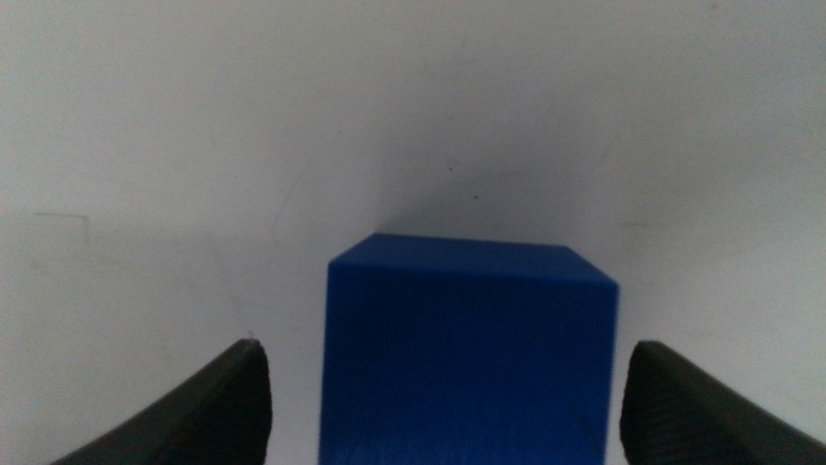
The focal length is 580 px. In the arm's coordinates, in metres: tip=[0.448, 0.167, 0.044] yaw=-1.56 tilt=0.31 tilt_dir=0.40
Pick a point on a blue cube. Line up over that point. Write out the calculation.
Blue cube: at (469, 337)
Going straight down, the gripper lands at: (445, 387)
Offset right in the picture ≈ 0.004 m
Offset up in the picture ≈ 0.014 m
Picture right, in the arm's axes = (cos(yaw), sin(yaw)) = (cos(-1.56), sin(-1.56)) = (0.011, -1.000)
Picture up, in the arm's axes = (-sin(yaw), cos(yaw)) = (1.000, 0.011)
Move = offset right × picture right + offset up × picture up = 0.004 × (0.011, -1.000) + 0.014 × (1.000, 0.011) = (0.014, -0.004) m
Goal = tip + move = (0.448, 0.167) + (0.014, -0.004) = (0.462, 0.163) m
Length of the move = √(0.014² + (-0.004)²) = 0.015 m
Lined up before the move (within 0.02 m)? 0.015 < 0.02, so yes
